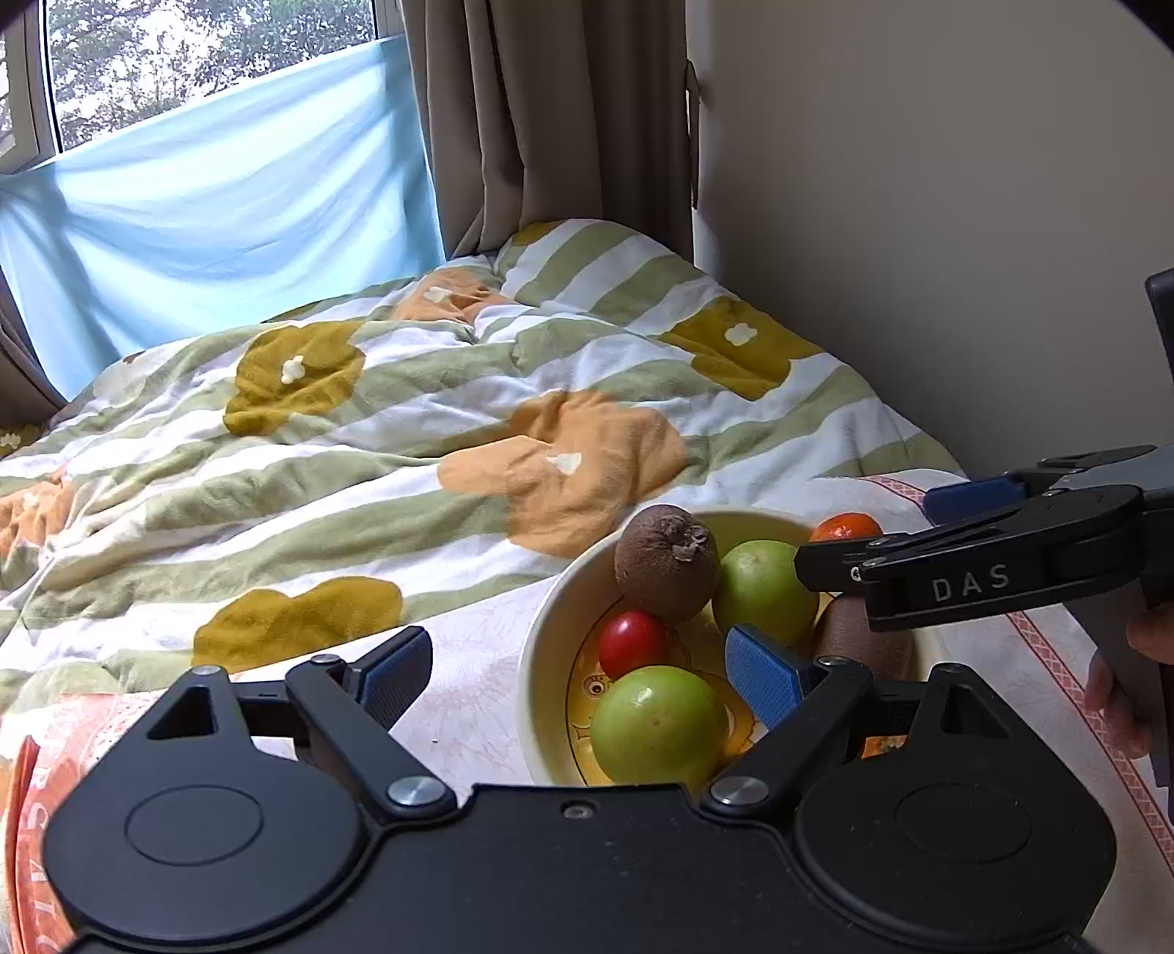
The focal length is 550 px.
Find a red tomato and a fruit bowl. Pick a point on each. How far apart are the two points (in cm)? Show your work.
Red tomato: pixel (633, 641), depth ≈ 23.5 cm
Fruit bowl: pixel (560, 687), depth ≈ 23.4 cm
Offset across the image ≈ 3.8 cm
Depth offset = 23.5 - 23.4 = 0.1 cm
Distance = sqrt(offset across the image^2 + depth offset^2) = sqrt(3.8^2 + 0.1^2) = 3.8 cm
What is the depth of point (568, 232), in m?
0.94
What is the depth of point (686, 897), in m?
0.04
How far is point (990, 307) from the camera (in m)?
0.60
